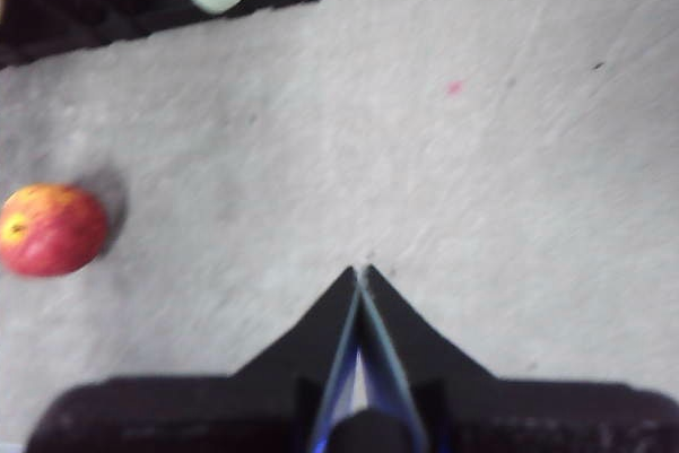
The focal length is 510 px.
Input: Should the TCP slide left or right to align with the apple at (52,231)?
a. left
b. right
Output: a. left
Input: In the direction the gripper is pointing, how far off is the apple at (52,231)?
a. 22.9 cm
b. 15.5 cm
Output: a. 22.9 cm
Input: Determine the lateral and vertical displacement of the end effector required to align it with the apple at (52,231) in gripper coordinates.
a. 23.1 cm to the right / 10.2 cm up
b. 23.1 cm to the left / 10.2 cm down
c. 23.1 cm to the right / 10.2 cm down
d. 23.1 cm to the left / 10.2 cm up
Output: b. 23.1 cm to the left / 10.2 cm down
